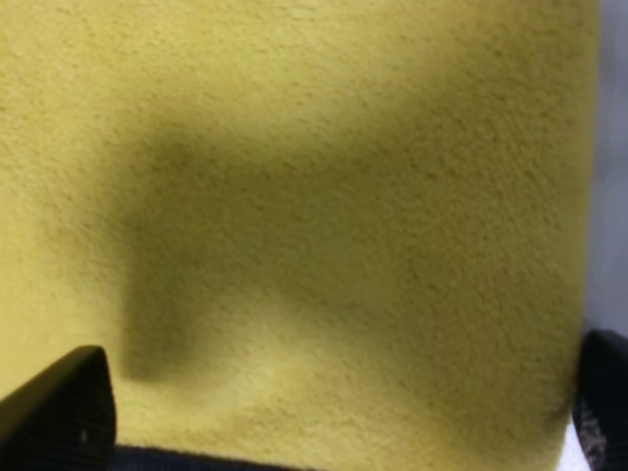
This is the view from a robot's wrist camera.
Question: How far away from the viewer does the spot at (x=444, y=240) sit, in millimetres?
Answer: It's 113 millimetres away.

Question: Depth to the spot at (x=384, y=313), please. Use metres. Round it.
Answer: Roughly 0.12 metres.

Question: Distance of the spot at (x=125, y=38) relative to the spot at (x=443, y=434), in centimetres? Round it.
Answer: I'd say 10 centimetres.

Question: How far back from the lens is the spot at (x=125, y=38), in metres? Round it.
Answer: I'd say 0.12 metres.

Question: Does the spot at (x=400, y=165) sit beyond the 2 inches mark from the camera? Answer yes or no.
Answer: Yes.

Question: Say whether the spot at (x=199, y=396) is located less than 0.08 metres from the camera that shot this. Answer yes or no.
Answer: No.

